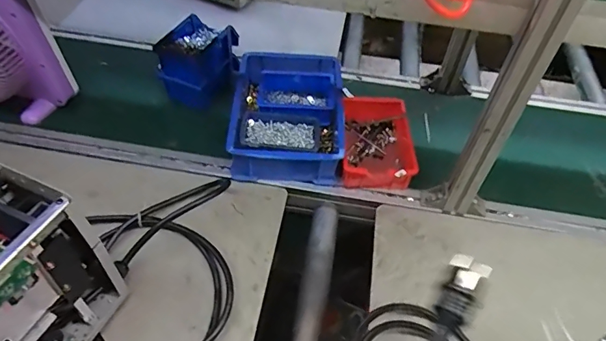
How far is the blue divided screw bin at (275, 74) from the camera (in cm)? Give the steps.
Edges: (284, 53), (284, 180)
Real size ≈ 25.6 cm
Size in the image = 180 - 53 = 127 px
Focal length ≈ 450 px
Depth = focal length · real size / size in the image = 450 · 25.6 / 127 = 90.7 cm
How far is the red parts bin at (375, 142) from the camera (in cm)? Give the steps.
Edges: (381, 97), (381, 188)
Real size ≈ 17.9 cm
Size in the image = 188 - 97 = 91 px
Depth = focal length · real size / size in the image = 450 · 17.9 / 91 = 88.5 cm
